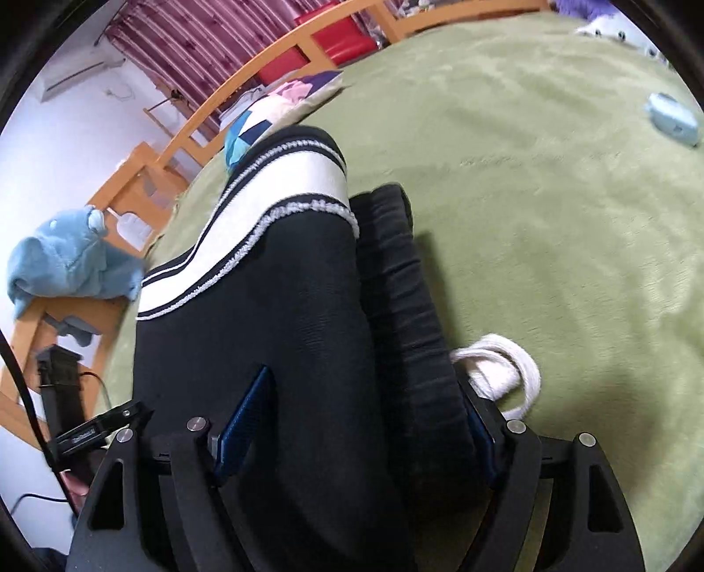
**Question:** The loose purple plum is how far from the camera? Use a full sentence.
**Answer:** I can't find the loose purple plum in this picture.

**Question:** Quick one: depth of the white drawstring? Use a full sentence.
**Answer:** The camera's distance to the white drawstring comes out to 0.096 m.

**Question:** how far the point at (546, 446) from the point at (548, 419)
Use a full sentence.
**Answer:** The straight-line distance between the point at (546, 446) and the point at (548, 419) is 0.024 m.

